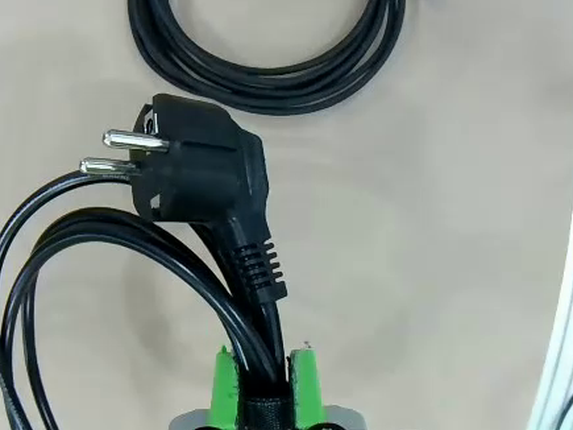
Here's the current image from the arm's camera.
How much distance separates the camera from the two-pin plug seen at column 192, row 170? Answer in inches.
Approximately 5.0 inches.

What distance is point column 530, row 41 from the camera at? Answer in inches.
Estimated at 10.2 inches.

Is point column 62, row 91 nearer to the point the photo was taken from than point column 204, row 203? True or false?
False

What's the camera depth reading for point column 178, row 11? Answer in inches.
9.5 inches from the camera.

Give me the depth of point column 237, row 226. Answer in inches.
I'd estimate 5.3 inches.

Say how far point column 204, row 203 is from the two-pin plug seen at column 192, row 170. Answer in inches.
Roughly 0.4 inches.

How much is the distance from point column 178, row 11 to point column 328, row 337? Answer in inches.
It comes to 8.1 inches.

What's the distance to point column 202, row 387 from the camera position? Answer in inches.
10.8 inches or so.

